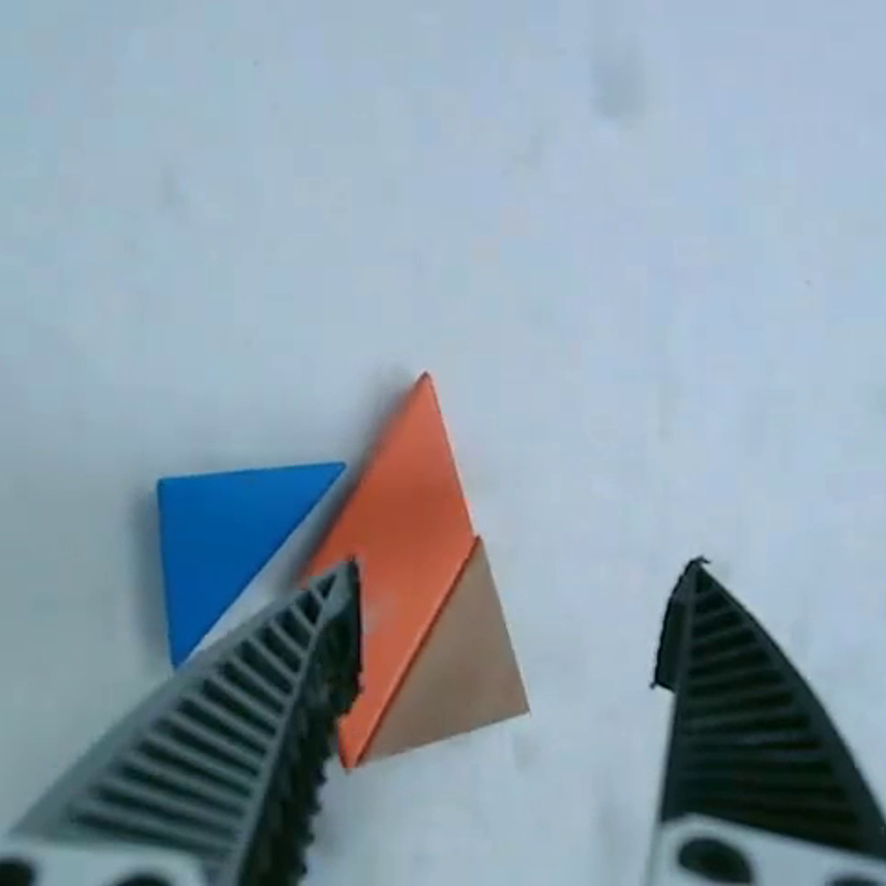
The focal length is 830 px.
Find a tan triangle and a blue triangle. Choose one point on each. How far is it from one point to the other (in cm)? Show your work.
Tan triangle: at (456, 685), depth ~ 15.0 cm
Blue triangle: at (220, 536), depth ~ 14.6 cm
Difference in the image plane ~ 5.0 cm
Depth difference = 15.0 - 14.6 = 0.4 cm
Distance = sqrt(difference in the image plane**2 + depth difference**2) = sqrt(5.0**2 + 0.4**2) = 5.0 cm
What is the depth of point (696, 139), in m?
0.179
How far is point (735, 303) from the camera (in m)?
0.177
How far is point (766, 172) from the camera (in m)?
0.181
